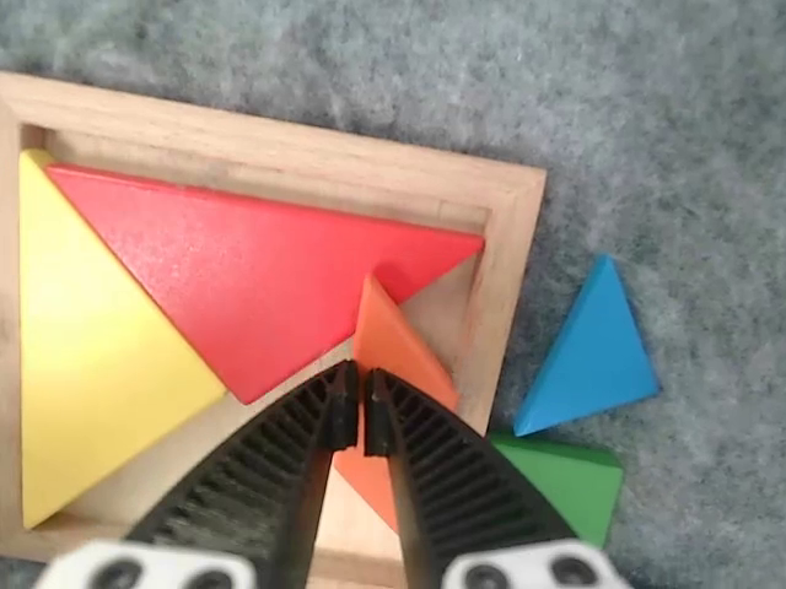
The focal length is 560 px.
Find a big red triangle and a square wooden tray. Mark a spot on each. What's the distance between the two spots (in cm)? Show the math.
Big red triangle: pixel (258, 279), depth ≈ 12.8 cm
Square wooden tray: pixel (151, 138), depth ≈ 12.1 cm
Offset in the image plane ≈ 3.7 cm
Depth offset = 12.8 − 12.1 = 0.7 cm
Straight-line distance = √(offset in the image plane² + depth offset²) = √(3.7² + 0.7²) = 3.8 cm
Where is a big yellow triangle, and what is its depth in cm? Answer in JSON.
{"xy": [113, 379], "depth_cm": 13.8}
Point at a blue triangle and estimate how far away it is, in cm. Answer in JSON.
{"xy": [596, 371], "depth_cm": 13.3}
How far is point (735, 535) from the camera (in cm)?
15.1
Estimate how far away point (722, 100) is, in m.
0.12
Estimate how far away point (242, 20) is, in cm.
12.3
